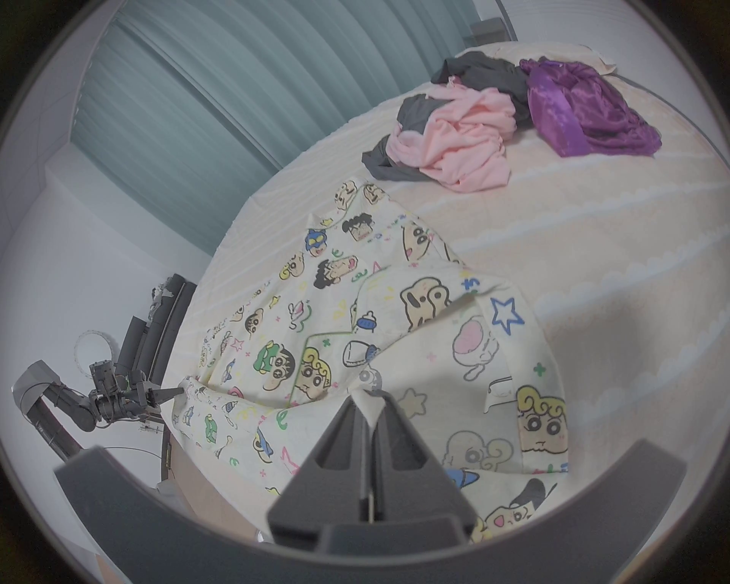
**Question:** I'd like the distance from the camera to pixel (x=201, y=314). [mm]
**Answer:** ~548 millimeters

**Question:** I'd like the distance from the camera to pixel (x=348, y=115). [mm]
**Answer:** ~1027 millimeters

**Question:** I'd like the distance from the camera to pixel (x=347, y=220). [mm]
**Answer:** ~274 millimeters

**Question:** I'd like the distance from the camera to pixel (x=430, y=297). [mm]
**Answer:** ~138 millimeters

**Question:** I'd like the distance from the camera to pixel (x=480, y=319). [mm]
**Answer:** ~140 millimeters

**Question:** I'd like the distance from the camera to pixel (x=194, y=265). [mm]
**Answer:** ~1914 millimeters

